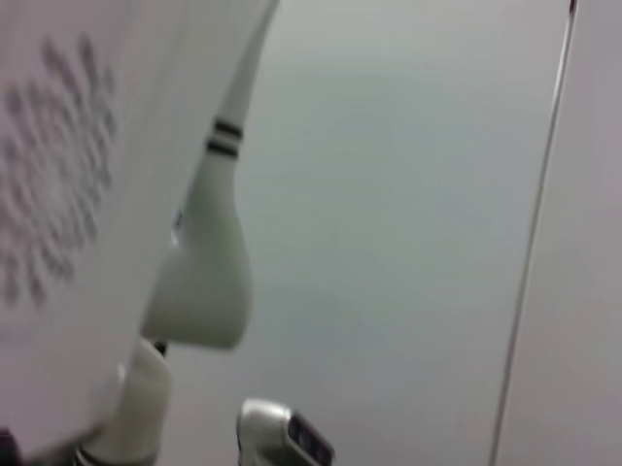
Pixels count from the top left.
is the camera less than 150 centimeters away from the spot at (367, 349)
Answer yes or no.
yes
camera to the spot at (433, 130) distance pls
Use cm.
73 centimeters
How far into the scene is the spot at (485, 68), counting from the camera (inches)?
29 inches
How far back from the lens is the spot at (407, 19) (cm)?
77 centimeters
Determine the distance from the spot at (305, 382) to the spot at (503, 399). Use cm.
22 centimeters
